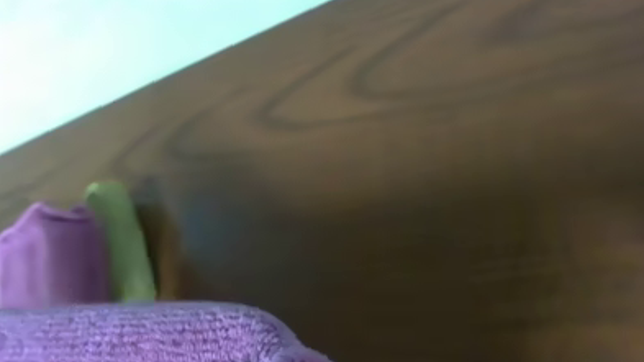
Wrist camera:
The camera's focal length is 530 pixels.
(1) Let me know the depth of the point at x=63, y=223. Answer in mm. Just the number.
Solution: 414
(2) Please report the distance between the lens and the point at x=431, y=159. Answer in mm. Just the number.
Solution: 358
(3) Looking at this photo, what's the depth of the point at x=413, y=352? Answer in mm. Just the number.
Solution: 306
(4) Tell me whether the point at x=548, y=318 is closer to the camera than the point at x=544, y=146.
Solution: yes
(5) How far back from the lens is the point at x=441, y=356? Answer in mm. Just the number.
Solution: 298
